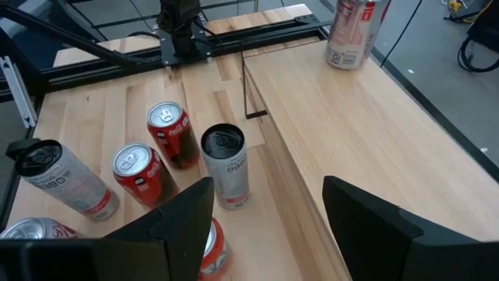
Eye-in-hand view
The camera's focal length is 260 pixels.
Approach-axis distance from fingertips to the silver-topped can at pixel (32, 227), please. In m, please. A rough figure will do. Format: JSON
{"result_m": 0.15}
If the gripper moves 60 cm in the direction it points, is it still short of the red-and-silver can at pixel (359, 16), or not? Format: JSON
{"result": false}
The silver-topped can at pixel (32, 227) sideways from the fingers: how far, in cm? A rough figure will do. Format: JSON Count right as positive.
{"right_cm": -26}
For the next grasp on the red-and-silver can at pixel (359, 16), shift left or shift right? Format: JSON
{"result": "right"}
